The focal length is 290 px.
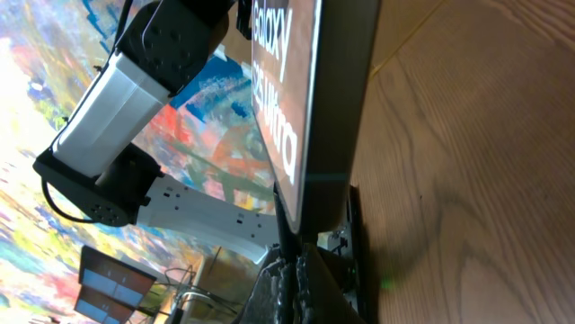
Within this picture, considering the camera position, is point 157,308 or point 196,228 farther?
point 157,308

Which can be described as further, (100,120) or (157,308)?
(157,308)

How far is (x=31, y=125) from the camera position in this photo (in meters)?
1.126

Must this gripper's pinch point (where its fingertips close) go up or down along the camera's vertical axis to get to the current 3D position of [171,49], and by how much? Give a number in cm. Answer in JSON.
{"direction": "up", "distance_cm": 11.8}

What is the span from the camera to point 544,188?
31.2 centimetres

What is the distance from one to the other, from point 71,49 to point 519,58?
44.98 inches

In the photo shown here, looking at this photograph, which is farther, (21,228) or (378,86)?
(21,228)

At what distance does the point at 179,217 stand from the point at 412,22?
74.0 centimetres

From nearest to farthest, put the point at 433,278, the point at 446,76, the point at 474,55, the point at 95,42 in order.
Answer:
the point at 433,278 < the point at 474,55 < the point at 446,76 < the point at 95,42

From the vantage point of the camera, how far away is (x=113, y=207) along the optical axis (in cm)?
34.3

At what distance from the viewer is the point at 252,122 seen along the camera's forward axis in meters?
1.020

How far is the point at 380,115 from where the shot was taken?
70.5 centimetres

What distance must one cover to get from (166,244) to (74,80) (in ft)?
2.943

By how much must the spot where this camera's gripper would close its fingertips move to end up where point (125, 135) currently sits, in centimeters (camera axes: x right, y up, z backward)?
(-15.8, 6.0, -19.3)

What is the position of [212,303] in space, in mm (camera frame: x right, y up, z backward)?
(-380, -751, -1523)

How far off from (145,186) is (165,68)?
0.205 meters

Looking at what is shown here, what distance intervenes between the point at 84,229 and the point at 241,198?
0.903 meters

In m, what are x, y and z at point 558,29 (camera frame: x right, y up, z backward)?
(0.370, 0.177, -0.392)

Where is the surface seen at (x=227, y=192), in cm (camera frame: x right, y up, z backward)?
(-25.1, -13.8, -128.2)

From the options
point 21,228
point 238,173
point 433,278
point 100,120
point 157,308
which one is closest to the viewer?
point 100,120

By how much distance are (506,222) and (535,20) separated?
322 millimetres

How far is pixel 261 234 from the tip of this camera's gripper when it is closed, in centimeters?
34.0

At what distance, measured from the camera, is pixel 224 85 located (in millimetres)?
936

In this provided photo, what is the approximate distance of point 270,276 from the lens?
2.95 inches

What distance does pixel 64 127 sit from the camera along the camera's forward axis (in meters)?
0.310

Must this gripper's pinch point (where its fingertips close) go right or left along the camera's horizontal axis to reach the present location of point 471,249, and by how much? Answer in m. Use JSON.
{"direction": "right", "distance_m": 0.226}

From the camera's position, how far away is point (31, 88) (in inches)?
39.86
